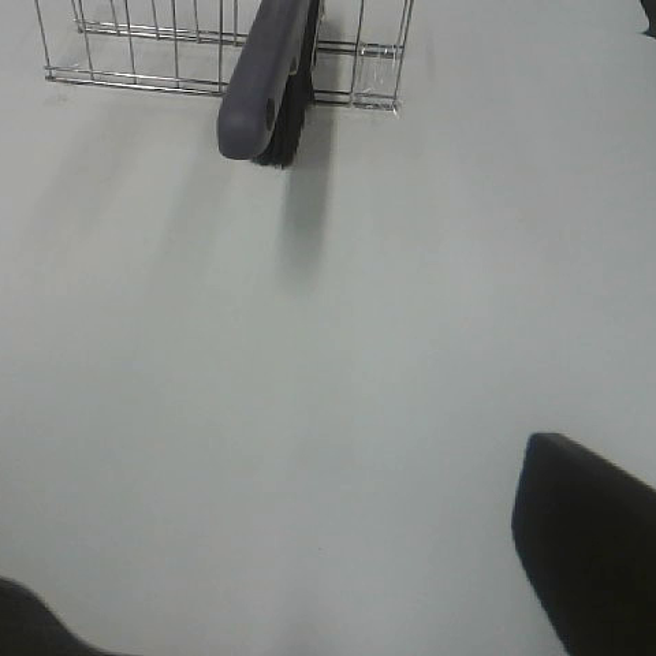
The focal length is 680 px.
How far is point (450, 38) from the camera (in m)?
0.64
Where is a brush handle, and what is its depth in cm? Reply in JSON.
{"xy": [269, 55], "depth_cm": 37.5}
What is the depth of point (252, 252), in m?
0.46
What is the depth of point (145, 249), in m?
0.46
